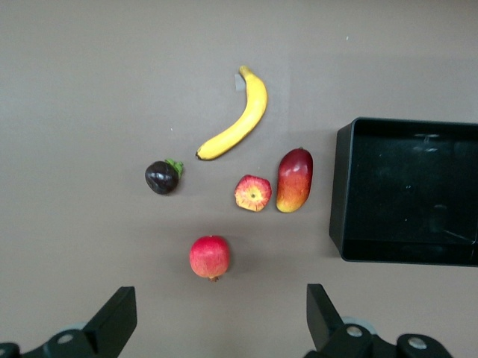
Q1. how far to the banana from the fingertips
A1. Around 15.2 inches, I'd say.

